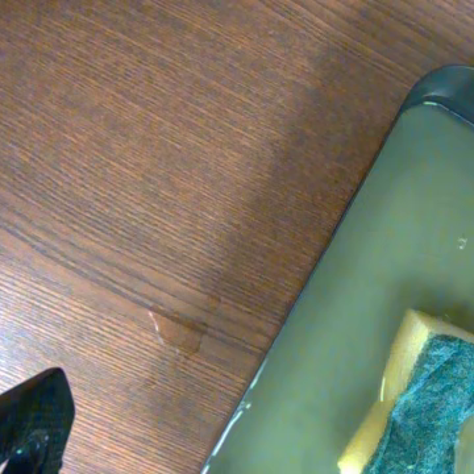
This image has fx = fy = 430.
Verify: TCP axis passes within 4.6 centimeters of the shallow pale liquid. True or false? -> False
What lateral offset do the fingertips have to make up to be aligned with the sponge, in centimeters? -> 7.6 centimeters right
